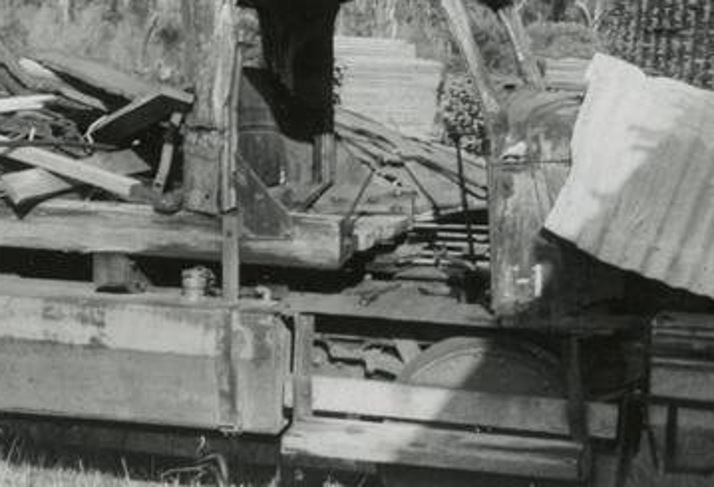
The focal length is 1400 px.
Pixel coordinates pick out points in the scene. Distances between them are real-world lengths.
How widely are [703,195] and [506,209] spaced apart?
77 centimetres

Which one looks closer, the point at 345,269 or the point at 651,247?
the point at 651,247

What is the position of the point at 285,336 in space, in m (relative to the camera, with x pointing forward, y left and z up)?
(5.93, 0.30, -0.39)

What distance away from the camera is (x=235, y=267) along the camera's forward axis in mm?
5926

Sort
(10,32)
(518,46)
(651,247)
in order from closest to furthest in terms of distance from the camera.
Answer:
(651,247) → (518,46) → (10,32)

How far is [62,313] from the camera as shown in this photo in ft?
20.1

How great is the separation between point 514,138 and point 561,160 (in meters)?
0.22

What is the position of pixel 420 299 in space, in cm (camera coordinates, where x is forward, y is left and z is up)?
(614, -28, -24)

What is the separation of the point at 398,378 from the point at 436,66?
8.60m

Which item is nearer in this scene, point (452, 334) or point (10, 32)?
point (452, 334)

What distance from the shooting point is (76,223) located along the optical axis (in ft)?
20.4

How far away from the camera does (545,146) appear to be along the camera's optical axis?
5496 mm

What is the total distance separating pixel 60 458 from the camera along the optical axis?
734 cm

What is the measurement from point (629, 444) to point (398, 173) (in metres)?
2.09

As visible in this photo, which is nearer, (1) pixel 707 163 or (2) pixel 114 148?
(1) pixel 707 163

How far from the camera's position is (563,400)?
5843 mm

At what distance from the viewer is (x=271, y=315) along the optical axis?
5879mm

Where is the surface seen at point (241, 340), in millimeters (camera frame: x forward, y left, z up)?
(5883, 482, -405)

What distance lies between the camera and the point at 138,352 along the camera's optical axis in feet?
19.8

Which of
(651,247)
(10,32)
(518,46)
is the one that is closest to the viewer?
(651,247)

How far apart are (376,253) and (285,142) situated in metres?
0.71

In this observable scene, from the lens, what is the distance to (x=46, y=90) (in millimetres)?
7241

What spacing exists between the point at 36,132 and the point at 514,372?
2688 millimetres
